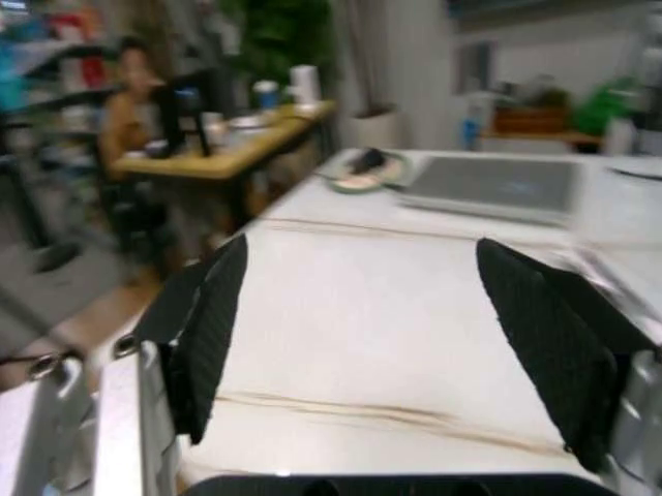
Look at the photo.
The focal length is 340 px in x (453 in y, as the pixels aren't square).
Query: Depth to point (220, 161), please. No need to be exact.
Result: I'd say 136 cm.
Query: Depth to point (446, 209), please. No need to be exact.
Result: I'd say 64 cm.
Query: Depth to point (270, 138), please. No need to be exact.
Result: I'd say 148 cm.
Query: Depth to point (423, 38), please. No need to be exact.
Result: I'd say 234 cm.
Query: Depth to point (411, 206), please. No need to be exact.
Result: I'd say 69 cm.
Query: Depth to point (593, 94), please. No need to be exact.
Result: I'd say 170 cm.
